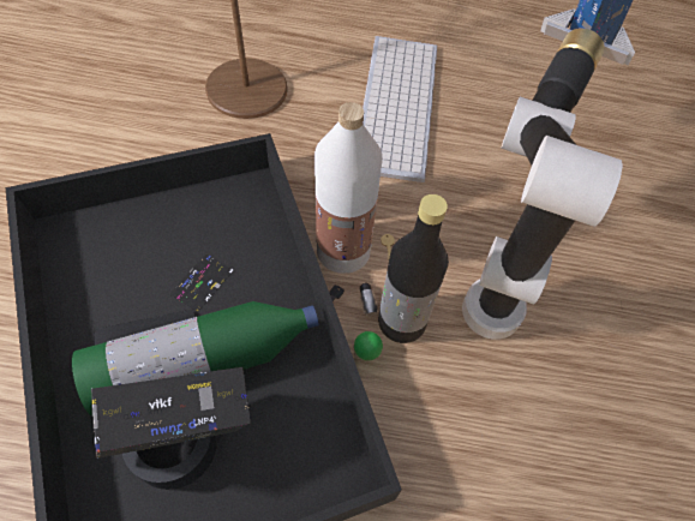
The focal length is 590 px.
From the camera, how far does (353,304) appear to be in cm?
92.3

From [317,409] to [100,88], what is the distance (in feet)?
2.41

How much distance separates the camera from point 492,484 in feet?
2.58

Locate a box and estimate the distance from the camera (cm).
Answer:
[168, 411], 67.1 cm

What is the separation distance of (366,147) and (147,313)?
16.58 inches

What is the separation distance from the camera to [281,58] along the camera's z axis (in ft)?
3.94

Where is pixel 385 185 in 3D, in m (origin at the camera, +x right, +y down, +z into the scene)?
(0.069, -0.133, 1.046)

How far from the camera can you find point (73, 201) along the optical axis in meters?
0.97

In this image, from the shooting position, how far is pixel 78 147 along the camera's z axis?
1062 millimetres

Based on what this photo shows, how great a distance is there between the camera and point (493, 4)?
1326 mm

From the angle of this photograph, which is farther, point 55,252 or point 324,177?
point 55,252

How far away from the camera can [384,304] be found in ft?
2.73

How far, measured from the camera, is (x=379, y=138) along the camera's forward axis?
3.541 ft

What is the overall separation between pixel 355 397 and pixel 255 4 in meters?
0.90

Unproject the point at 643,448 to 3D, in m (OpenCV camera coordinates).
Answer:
(0.428, 0.271, 0.817)

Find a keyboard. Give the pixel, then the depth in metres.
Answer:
[401, 105], 1.126 metres

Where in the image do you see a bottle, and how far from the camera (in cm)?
(414, 275), 72.5 cm

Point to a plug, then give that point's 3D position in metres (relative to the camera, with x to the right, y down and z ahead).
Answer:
(367, 299), at (0.032, 0.060, 0.903)

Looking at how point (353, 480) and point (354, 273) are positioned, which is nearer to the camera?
point (353, 480)

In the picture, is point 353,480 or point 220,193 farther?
point 220,193

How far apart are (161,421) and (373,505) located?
0.935 feet
